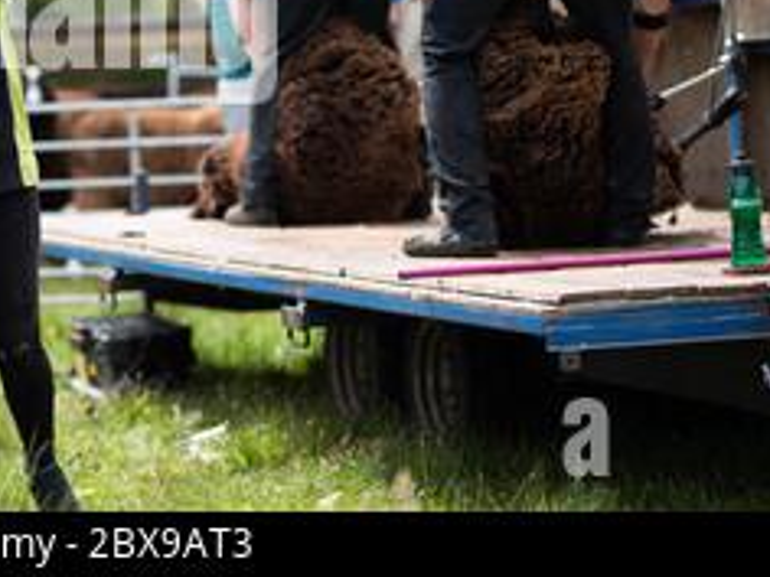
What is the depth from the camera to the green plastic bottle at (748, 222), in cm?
519.1
